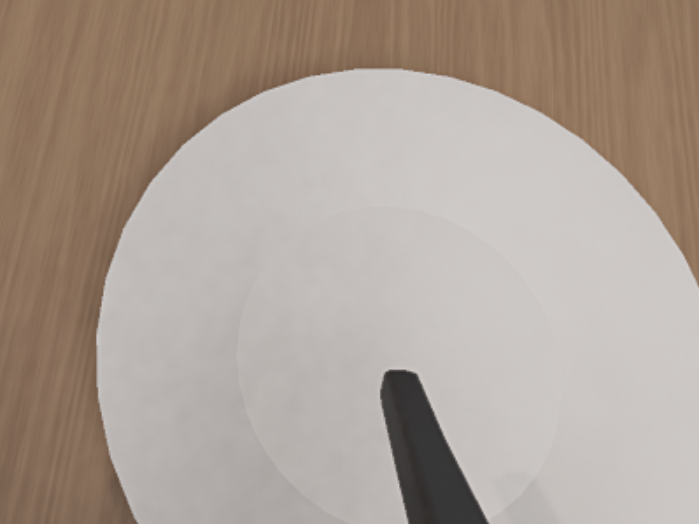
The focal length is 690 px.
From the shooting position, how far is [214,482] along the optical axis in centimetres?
15.5

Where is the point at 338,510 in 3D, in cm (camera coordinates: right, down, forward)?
(-0.3, 6.1, 16.9)

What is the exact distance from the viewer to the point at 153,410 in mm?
153

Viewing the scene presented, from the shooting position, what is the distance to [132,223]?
0.16 m

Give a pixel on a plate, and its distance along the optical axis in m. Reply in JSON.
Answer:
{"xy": [449, 290], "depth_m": 0.198}

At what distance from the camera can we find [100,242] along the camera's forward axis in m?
0.18

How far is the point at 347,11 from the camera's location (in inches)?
8.96

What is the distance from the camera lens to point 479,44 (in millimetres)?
237

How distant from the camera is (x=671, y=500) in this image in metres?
0.18

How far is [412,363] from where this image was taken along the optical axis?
0.617 feet
